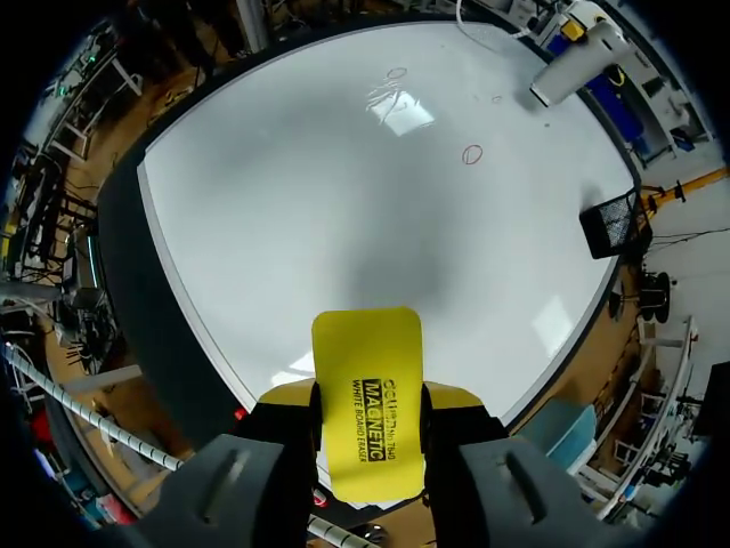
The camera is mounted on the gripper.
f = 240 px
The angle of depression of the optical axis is 83 deg.
